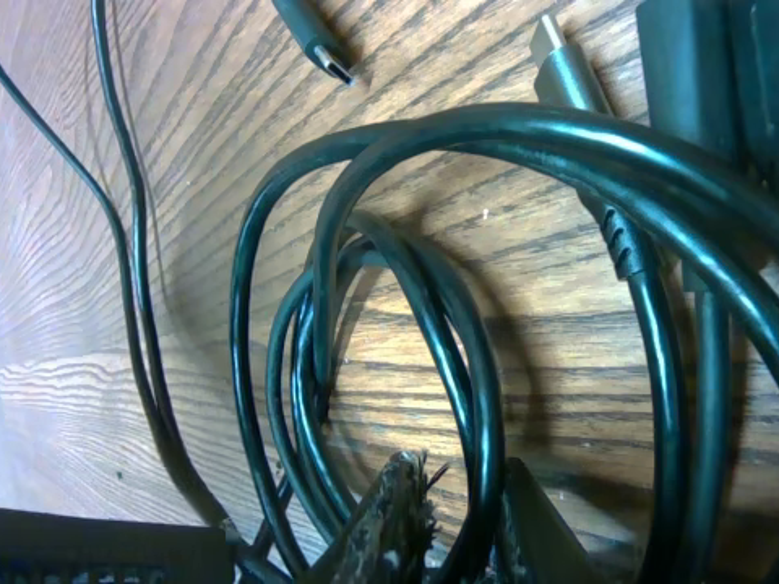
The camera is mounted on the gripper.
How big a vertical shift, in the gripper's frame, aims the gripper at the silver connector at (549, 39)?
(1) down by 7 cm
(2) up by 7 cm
2
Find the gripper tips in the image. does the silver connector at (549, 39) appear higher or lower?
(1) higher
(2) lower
1
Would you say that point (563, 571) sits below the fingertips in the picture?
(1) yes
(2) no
1
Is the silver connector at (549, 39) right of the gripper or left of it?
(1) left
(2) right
2
